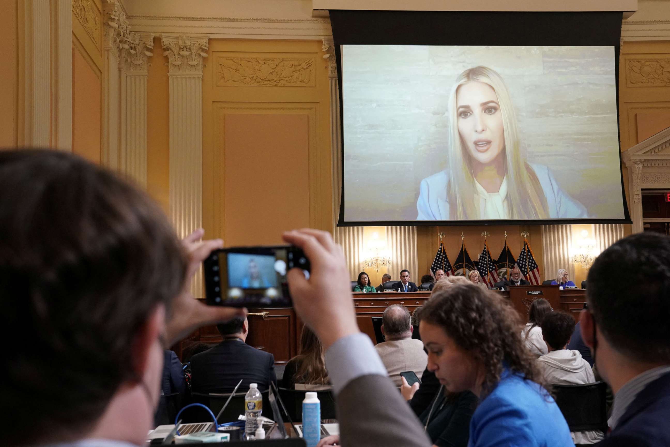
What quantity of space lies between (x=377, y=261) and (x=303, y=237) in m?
10.9

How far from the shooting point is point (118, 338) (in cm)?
45

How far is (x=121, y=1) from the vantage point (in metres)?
10.6

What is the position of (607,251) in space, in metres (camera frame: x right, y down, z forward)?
(0.58, 0.06, 1.26)

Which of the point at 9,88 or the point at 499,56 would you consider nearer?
the point at 9,88

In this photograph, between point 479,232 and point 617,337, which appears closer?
point 617,337

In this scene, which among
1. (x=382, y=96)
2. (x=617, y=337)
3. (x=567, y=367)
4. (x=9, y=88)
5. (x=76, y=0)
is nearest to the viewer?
(x=617, y=337)

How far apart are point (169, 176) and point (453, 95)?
223 inches

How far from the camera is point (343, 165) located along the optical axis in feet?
36.3

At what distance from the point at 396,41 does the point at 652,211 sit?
6495 millimetres

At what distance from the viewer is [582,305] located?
32.9 feet

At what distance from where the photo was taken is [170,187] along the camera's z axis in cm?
1116

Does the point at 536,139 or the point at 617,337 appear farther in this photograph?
the point at 536,139

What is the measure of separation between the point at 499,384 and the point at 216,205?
393 inches

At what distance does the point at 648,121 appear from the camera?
12.3 metres

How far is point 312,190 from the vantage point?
38.0ft

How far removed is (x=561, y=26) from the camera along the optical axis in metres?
11.6

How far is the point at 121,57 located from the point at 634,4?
1004 cm

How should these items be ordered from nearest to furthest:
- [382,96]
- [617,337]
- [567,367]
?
[617,337], [567,367], [382,96]

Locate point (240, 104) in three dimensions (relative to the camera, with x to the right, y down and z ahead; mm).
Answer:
(-1867, -2345, 11617)

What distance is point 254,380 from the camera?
3.78m

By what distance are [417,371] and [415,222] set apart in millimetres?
7262

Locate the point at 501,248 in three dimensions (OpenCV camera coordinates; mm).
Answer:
(3378, 507, 12000)
